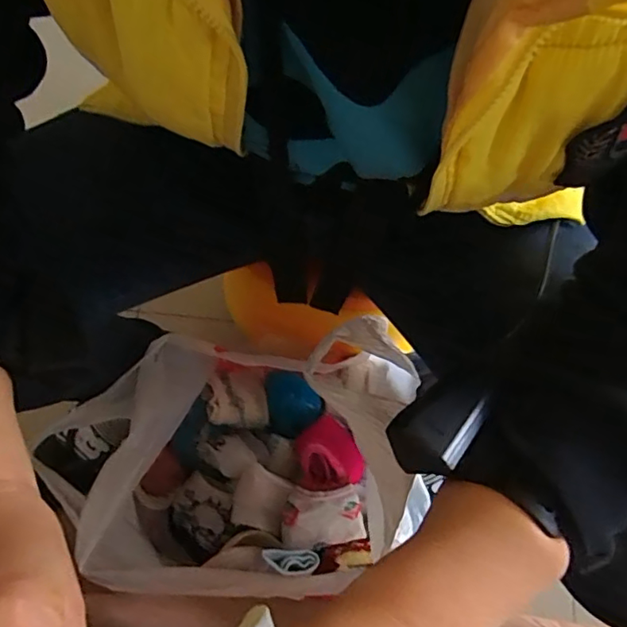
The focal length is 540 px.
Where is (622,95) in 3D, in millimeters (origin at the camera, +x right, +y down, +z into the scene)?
(105, -74, 184)

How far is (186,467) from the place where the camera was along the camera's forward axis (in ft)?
2.139

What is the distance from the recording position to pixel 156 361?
1.862ft

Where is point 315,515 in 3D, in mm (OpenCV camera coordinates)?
(2, 214, 577)

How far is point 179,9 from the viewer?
7.30 inches

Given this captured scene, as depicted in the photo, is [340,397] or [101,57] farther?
[340,397]

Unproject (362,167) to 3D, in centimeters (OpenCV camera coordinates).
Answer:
(2.6, -7.7, 28.6)

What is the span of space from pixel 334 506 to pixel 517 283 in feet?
1.046

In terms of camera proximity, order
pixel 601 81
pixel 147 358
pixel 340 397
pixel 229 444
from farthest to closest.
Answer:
pixel 229 444, pixel 147 358, pixel 340 397, pixel 601 81

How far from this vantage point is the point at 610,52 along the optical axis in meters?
0.171

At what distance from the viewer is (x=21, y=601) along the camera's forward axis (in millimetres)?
197

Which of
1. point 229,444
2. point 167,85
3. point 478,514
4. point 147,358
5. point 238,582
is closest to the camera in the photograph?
point 167,85

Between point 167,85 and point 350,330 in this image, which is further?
point 350,330

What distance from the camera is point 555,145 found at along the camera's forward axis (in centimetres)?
21.2

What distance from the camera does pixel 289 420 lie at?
2.113 ft

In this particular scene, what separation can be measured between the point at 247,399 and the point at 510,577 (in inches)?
18.26

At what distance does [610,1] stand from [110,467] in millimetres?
463

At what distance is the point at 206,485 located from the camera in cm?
63.0

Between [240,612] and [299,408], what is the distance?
0.284 metres

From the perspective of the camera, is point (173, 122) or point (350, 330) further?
point (350, 330)

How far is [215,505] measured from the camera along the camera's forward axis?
0.623 meters

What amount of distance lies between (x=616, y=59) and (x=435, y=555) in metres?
0.203

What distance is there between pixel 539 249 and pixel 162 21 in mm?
298
